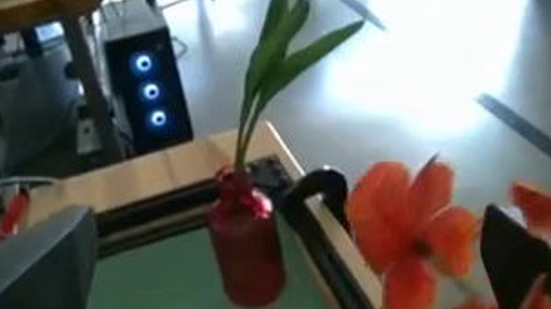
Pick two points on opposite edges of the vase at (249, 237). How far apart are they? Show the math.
True size ≈ 5.7 cm
Opposite edges: (211, 245), (277, 232)
Size in the image = √((277 − 211)² + (245 − 232)²) = 67 px
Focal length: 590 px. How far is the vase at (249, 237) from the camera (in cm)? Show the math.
Depth = focal length × true size ÷ size in the image = 590 × 5.7 ÷ 67 = 50.2 cm
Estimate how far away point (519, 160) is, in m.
1.94
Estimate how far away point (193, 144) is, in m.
0.78
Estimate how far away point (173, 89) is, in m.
2.23
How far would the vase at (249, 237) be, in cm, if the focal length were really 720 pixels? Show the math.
Depth = focal length × true size ÷ size in the image = 720 × 5.7 ÷ 67 = 61.3 cm
